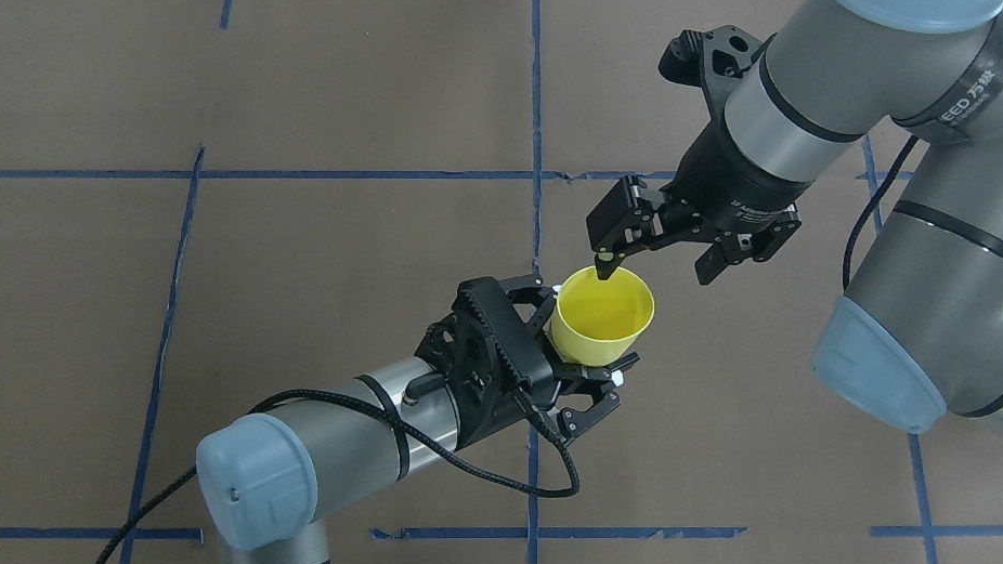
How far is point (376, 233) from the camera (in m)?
0.87
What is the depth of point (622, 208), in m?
0.51
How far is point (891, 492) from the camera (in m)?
0.77
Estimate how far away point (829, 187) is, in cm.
89.6
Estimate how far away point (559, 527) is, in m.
0.76
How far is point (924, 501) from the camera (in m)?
0.77
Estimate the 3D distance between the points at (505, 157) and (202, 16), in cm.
44.6
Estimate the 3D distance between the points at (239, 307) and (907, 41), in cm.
71.3
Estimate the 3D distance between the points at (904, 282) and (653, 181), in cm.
51.4
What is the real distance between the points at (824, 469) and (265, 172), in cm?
70.7
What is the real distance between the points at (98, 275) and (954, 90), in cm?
85.9
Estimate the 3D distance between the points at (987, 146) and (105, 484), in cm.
82.2
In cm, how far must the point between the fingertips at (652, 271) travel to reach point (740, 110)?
19.2
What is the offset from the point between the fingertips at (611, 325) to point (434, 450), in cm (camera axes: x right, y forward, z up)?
-12.8, -14.1, -7.2
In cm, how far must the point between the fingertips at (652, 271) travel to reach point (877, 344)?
23.3
